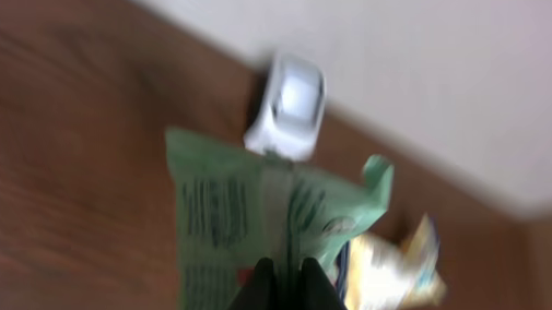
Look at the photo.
<question>What's the 3D distance the point at (23, 79) to the point at (427, 21)? Use millimeters.</question>
<answer>467</answer>
<question>Camera-to-point at (539, 135) range? Use millimeters.</question>
<answer>627</answer>
<question>which one closer to camera, the point at (323, 40) or the point at (23, 79)?</question>
<answer>point at (23, 79)</answer>
<question>Guess how far the point at (4, 260) is from the lens. Use millimeters.</question>
<answer>314</answer>
<question>If I'm looking through this camera, how far away is the point at (25, 214)? Use millimeters.</question>
<answer>333</answer>
<question>Estimate the distance that separates the point at (39, 156) and the point at (25, 214). Use millimeters.</question>
<answer>58</answer>
